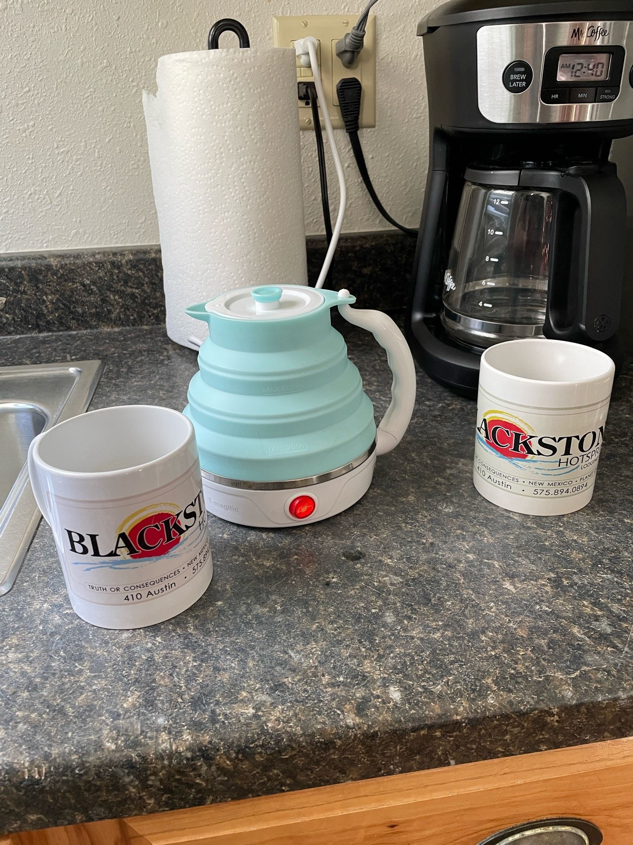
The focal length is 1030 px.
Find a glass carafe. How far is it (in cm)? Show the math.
Position in the image: (499, 264)
Edges: (485, 345), (510, 188)
Apparent size = √((510 − 485)² + (345 − 188)²) = 159 px
Physical size ≈ 12.4 cm
Distance from the camera = focal length × physical size ÷ apparent size = 1030 × 12.4 ÷ 159 = 80.3 cm
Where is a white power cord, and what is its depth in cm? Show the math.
Position in the image: (313, 62)
Edges: (309, 35), (321, 285)
Apparent size = √((321 − 309)² + (285 − 35)²) = 250 px
Physical size ≈ 21.2 cm
Distance from the camera = focal length × physical size ÷ apparent size = 1030 × 21.2 ÷ 250 = 87.3 cm
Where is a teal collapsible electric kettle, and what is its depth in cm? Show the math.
Position in the image: (290, 404)
Edges: (282, 526), (297, 286)
Apparent size = √((297 − 282)² + (526 − 286)²) = 240 px
Physical size ≈ 15.1 cm
Distance from the camera = focal length × physical size ÷ apparent size = 1030 × 15.1 ÷ 240 = 64.8 cm
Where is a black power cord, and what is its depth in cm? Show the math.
Position in the image: (318, 136)
Edges: (309, 82), (330, 284)
Apparent size = √((330 − 309)² + (284 − 82)²) = 203 px
Physical size ≈ 17.7 cm
Distance from the camera = focal length × physical size ÷ apparent size = 1030 × 17.7 ÷ 203 = 89.8 cm
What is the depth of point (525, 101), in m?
0.704
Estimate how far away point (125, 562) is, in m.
0.573
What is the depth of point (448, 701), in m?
0.550
